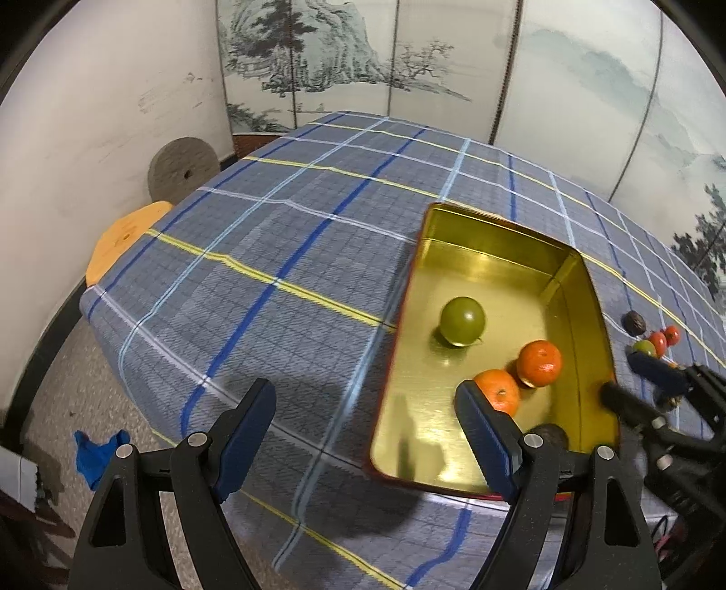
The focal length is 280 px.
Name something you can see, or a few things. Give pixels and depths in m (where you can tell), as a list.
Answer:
- plaid cloth [281, 255]: 0.264 m
- dark brown fruit [551, 435]
- blue rag [95, 454]
- gold tin [585, 291]: 0.205 m
- round wooden stool [121, 236]
- painted screen [364, 54]

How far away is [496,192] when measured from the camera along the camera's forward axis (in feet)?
1.222

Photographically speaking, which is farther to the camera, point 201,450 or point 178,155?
point 178,155

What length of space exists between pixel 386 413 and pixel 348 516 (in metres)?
0.075

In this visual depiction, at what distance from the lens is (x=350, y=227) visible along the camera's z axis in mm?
293

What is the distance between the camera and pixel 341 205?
1.045 feet

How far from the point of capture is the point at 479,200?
348 millimetres

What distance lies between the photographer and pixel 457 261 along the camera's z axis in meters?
0.266

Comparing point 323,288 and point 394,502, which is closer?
point 394,502

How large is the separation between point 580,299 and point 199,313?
0.360 meters

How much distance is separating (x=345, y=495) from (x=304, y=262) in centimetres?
20.1

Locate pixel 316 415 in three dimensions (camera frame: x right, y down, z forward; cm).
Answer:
(-3.2, 7.3, 17.5)

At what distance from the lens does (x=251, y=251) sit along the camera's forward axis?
26.6 centimetres

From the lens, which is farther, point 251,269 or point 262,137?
point 262,137

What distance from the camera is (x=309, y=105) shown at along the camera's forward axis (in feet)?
3.530

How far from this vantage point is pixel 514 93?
0.587 m

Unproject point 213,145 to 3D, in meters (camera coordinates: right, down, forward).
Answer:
(-0.911, -0.976, 1.299)

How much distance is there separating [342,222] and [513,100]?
812 millimetres
